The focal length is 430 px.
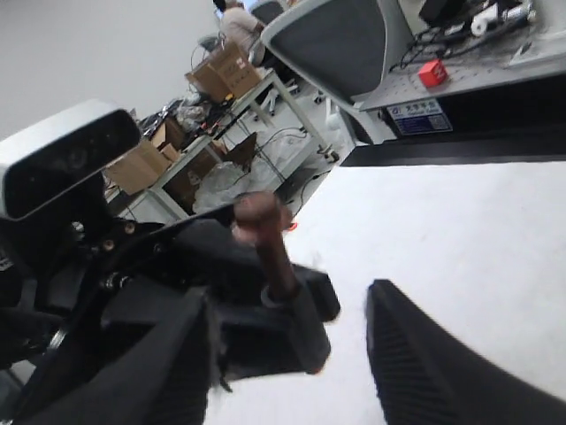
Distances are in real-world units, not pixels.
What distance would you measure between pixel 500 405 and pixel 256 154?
2950mm

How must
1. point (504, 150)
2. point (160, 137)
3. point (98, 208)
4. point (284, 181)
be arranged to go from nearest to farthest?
point (98, 208)
point (504, 150)
point (160, 137)
point (284, 181)

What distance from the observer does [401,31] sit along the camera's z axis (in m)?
1.135

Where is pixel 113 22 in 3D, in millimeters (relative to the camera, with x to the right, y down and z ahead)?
(-1362, -1352, 3465)

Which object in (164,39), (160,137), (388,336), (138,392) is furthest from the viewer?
(164,39)

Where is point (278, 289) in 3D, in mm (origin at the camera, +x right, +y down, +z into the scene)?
(-3, 32, 147)

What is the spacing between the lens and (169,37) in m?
3.637

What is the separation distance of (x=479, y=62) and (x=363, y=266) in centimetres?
38.6

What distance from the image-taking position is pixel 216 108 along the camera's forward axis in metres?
2.523

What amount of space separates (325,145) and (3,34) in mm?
2481

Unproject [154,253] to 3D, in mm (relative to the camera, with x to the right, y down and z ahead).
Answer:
(-68, 31, 224)

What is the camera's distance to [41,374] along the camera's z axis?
16.9 centimetres

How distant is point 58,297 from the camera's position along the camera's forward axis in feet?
0.697

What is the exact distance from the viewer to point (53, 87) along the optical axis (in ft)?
11.106

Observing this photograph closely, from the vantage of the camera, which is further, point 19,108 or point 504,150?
point 19,108

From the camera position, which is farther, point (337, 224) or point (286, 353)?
point (337, 224)

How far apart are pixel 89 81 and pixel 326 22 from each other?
2.850 meters

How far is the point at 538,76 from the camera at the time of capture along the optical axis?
1.924ft

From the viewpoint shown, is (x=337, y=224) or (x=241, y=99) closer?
(x=337, y=224)

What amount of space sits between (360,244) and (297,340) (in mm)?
518

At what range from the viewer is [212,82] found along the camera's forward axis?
246.3 cm

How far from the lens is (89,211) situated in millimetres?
234

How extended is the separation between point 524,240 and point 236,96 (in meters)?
2.157
